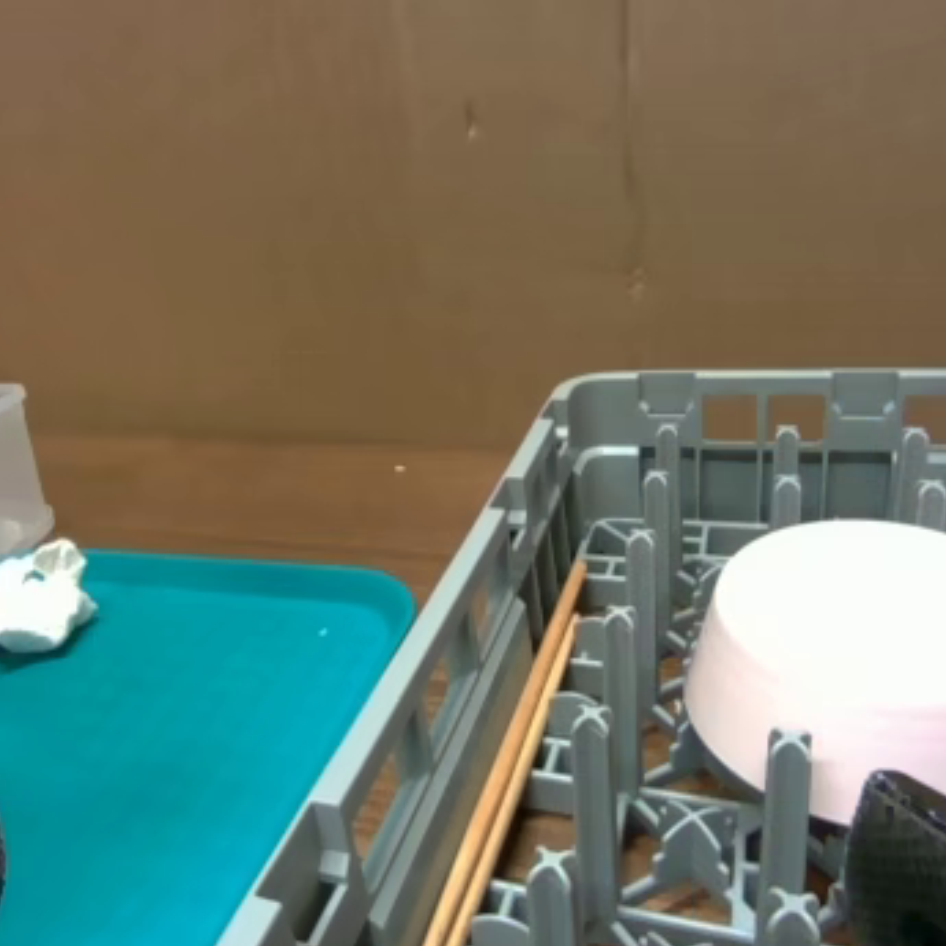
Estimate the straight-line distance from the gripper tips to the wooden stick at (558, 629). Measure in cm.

30.9

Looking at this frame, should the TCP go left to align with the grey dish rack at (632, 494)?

no

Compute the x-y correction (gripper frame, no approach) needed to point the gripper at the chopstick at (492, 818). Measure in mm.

23 right; 153 down

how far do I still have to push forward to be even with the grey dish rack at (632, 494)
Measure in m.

0.367

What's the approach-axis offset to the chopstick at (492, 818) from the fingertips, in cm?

15.4

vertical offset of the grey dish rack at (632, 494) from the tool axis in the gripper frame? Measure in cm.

13.2 down

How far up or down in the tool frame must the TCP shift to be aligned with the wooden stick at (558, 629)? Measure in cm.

15.0 down

